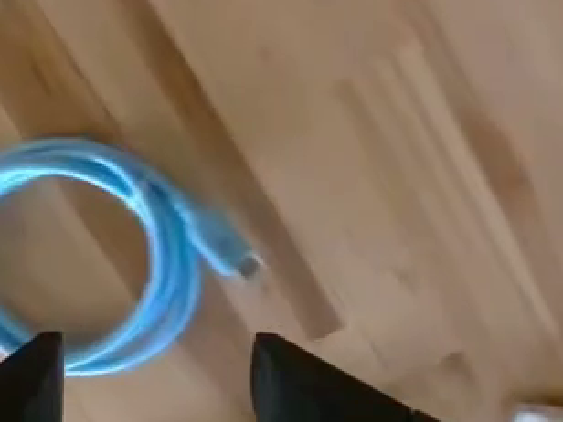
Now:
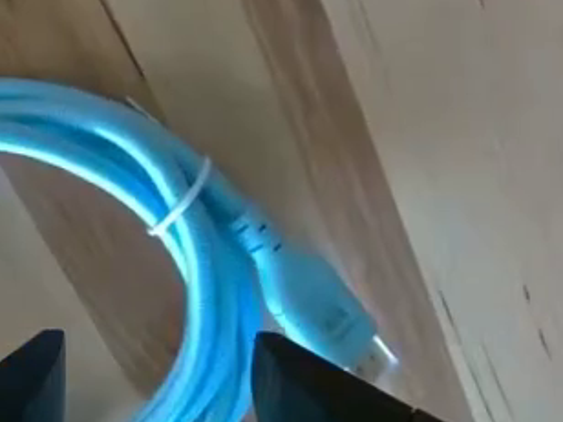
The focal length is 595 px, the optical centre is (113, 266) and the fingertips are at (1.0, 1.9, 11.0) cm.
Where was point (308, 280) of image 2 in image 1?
[212, 226]
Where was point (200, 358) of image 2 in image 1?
[158, 272]
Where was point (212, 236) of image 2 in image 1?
[160, 208]
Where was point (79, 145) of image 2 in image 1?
[89, 168]
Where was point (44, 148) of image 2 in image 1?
[73, 171]
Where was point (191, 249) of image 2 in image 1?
[149, 216]
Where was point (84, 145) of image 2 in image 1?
[92, 168]
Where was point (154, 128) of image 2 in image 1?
[126, 156]
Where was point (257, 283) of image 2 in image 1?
[183, 228]
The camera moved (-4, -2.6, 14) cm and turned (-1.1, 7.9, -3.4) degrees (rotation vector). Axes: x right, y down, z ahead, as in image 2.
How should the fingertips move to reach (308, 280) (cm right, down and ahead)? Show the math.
Match in image 1: (212, 226)
Lens distortion: small
With the camera's turn undone = (212, 226) rotated by (1.1, -7.9, 3.4) degrees = (132, 219)
Parallax in x = 132 - 308 = -176 px
Pixels from centre = 132 - 113 = 19 px
Depth = (focal length × move right - pixels from centre × move ahead) / parallax = (595 × (-4) - 19 × 14) / (-176) = (-2380 - 266) / (-176) = -2646 / (-176) = 15.0 cm
Right of the camera = (x - centre x) × depth / focal length = (308 - 113) × 15.0 / 595 = 4.9 cm
Down from the camera = (y - centre y) × depth / focal length = (280 - 266) × 15.0 / 595 = 0.4 cm
From the fingertips = (right, down, depth) - fingertips = (4.9, 0.4, 15.0) - (1.0, 1.9, 11.0) = (3.9, -1.5, 4.0) cm
Would closing now pinch that exact spot? no
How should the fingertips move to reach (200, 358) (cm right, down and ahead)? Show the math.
Match in image 1: (158, 272)
Lens distortion: small
With the camera's turn undone = (158, 272) rotated by (1.1, -7.9, 3.4) degrees = (76, 261)
Parallax in x = 76 - 200 = -124 px
Pixels from centre = 76 - 113 = -37 px
Depth = (focal length × move right - pixels from centre × move ahead) / parallax = (595 × (-4) - (-37) × 14) / (-124) = (-2380 - (-518)) / (-124) = -1862 / (-124) = 15.0 cm
Right of the camera = (x - centre x) × depth / focal length = (200 - 113) × 15.0 / 595 = 2.2 cm
Down from the camera = (y - centre y) × depth / focal length = (358 - 266) × 15.0 / 595 = 2.3 cm
From the fingertips = (right, down, depth) - fingertips = (2.2, 2.3, 15.0) - (1.0, 1.9, 11.0) = (1.2, 0.4, 4.0) cm
Would closing now pinch that exact spot? no
